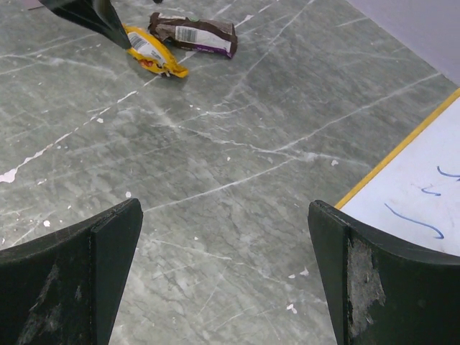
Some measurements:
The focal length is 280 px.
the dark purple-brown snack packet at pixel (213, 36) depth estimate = 41.1cm
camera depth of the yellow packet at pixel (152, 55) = 37.0cm
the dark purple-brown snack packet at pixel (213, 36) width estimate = 4.2cm
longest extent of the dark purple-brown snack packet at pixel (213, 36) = 13.0cm
